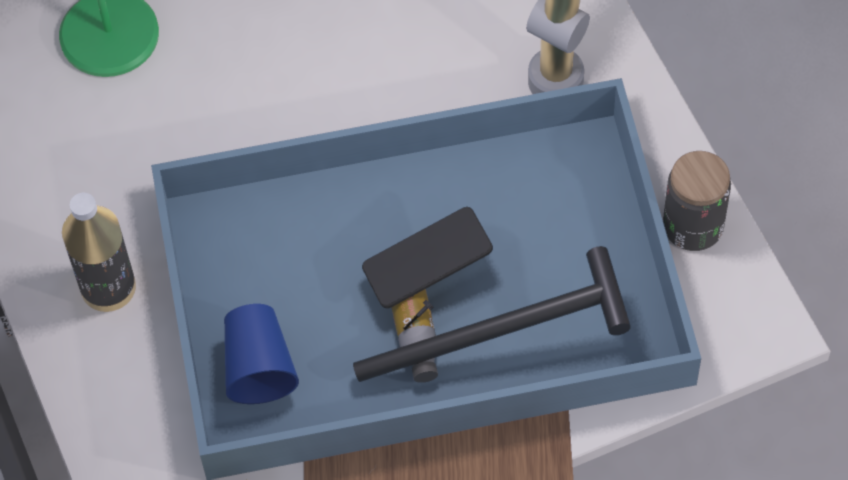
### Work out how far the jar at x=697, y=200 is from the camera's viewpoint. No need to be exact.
About 288 centimeters from the camera.

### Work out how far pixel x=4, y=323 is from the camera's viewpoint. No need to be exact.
About 395 centimeters from the camera.

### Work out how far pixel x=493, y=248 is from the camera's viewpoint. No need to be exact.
About 299 centimeters from the camera.

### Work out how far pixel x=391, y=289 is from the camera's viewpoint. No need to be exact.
About 291 centimeters from the camera.

